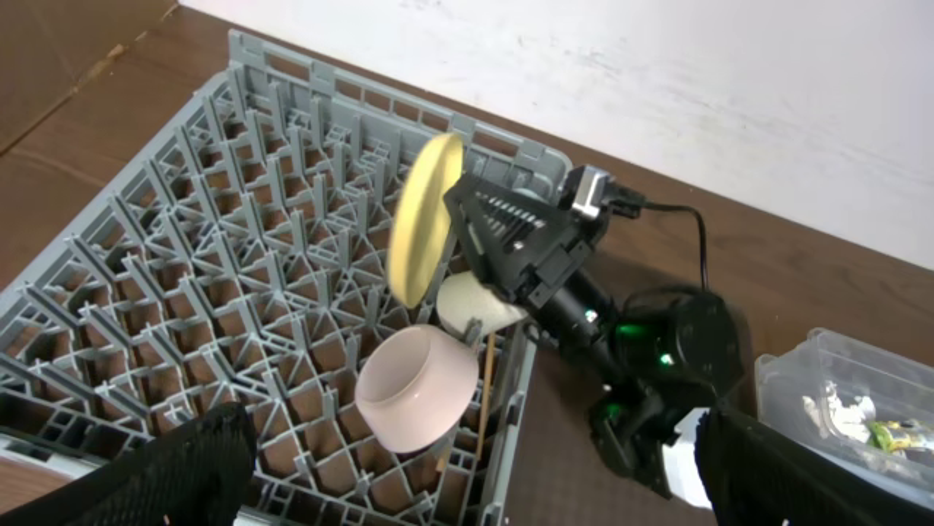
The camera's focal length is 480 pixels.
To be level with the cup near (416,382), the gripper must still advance 24 cm.
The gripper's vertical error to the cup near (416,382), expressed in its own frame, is 19 cm down.
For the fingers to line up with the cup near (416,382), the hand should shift 4 cm left.
